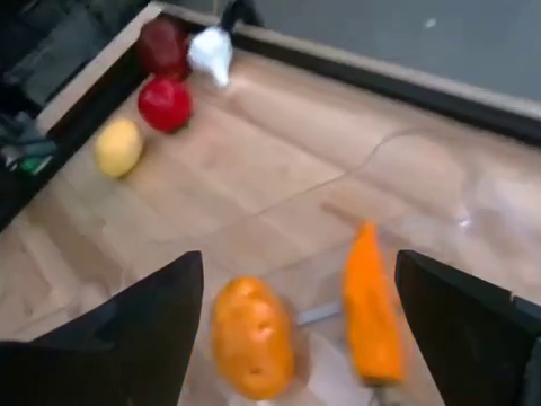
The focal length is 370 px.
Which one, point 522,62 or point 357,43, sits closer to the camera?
point 522,62

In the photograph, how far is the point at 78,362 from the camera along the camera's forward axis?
4.8cm

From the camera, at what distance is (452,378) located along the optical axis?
80mm

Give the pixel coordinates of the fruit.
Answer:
(251,337)

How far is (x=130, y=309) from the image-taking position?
0.227ft

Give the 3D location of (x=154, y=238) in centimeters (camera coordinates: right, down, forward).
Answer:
(-13.5, 4.1, 42.7)

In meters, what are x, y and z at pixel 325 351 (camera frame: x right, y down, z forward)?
(0.045, 0.122, 0.300)

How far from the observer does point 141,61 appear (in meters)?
0.543

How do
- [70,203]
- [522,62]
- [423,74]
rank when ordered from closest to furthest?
[423,74]
[70,203]
[522,62]

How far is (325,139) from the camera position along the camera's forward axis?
0.402m

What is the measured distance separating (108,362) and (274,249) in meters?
0.308

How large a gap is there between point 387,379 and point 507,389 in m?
0.207

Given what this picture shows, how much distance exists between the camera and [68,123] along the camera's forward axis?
1.947 ft

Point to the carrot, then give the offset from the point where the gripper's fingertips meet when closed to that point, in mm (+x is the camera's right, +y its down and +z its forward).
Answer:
(369, 305), offset (62, 56, 158)

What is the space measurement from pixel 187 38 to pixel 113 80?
0.156m

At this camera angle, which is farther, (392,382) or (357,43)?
(357,43)

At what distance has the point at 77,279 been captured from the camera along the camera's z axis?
44.3 cm

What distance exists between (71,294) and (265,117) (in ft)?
1.037

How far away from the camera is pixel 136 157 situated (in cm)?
48.6
